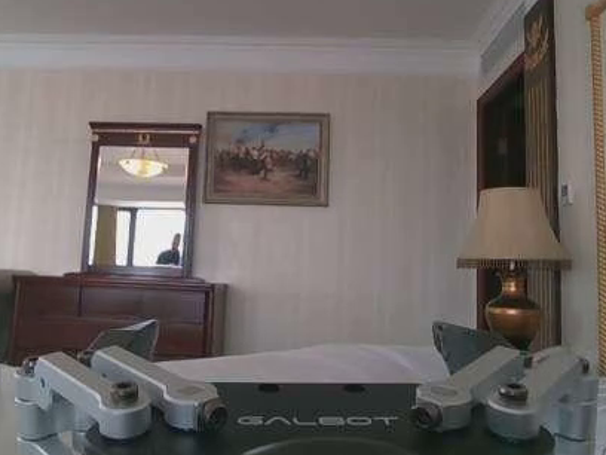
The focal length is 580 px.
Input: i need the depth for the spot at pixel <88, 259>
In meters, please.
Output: Around 3.558 m
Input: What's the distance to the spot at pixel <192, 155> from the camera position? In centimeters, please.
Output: Around 363.7 cm
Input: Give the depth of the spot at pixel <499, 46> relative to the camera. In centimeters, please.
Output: Around 329.1 cm
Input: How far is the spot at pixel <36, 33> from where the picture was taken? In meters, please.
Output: Around 3.666 m
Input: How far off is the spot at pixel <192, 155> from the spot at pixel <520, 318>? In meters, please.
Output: Around 2.202 m
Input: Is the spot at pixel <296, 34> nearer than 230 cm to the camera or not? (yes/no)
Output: No
